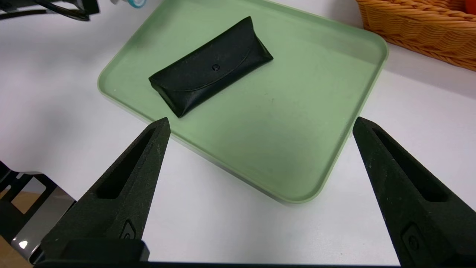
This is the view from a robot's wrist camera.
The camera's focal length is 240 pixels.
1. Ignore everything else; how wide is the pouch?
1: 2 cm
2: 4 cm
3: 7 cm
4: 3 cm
3: 7 cm
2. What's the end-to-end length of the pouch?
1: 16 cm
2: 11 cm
1: 16 cm
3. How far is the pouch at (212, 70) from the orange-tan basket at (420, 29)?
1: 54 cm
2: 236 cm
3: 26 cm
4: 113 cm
3: 26 cm
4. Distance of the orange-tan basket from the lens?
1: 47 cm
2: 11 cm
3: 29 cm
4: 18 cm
3: 29 cm
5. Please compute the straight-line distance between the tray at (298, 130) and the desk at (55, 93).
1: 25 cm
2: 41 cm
2: 41 cm
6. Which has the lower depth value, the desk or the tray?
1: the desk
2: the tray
2: the tray
